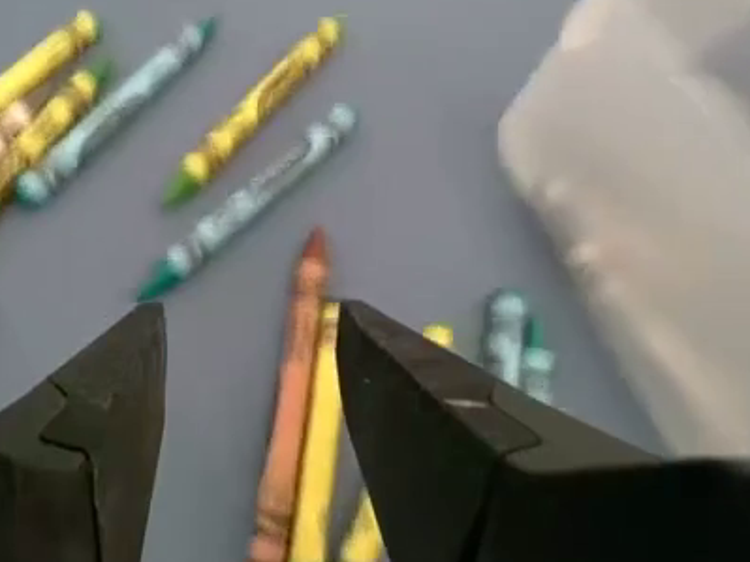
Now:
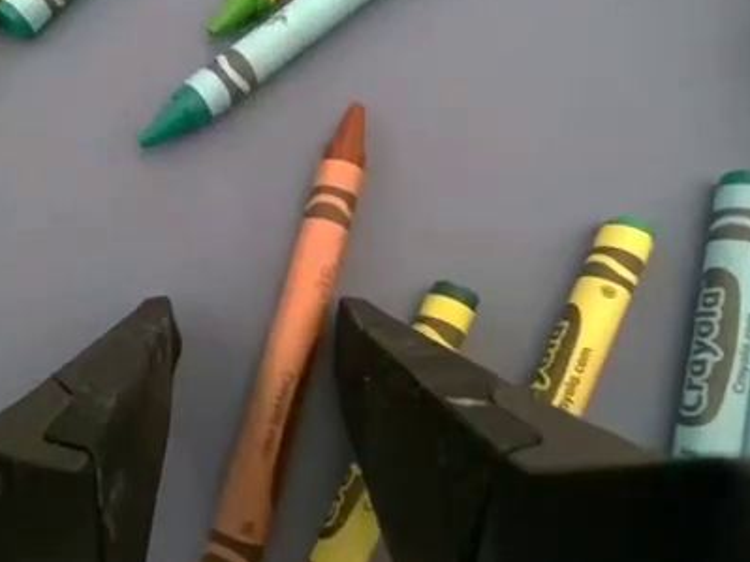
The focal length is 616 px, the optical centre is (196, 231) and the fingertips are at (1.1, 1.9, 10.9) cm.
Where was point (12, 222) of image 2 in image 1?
[28, 343]
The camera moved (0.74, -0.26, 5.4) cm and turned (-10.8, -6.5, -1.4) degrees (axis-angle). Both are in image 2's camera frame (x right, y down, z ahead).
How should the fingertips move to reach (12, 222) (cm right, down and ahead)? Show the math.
Same point in image 1: (28, 343)
Lens distortion: small
Without the rotation = (28, 343) rotated by (10.8, 6.5, 1.4) degrees = (102, 221)
Parallax in x = 102 - 12 = 90 px
Pixels from centre = 102 - 196 = -94 px
Depth = (focal length × move right - pixels from centre × move ahead) / parallax = (616 × 0.74 - (-94) × 5.4) / 90 = (455.84 - (-507.6)) / 90 = 963.44 / 90 = 10.7 cm
Right of the camera = (x - centre x) × depth / focal length = (12 - 196) × 10.7 / 616 = -3.2 cm
Down from the camera = (y - centre y) × depth / focal length = (222 - 231) × 10.7 / 616 = -0.2 cm
From the fingertips = (right, down, depth) - fingertips = (-3.2, -0.2, 10.7) - (1.1, 1.9, 10.9) = (-4.3, -2.1, -0.2) cm
Is that point where the fingertips would close? no
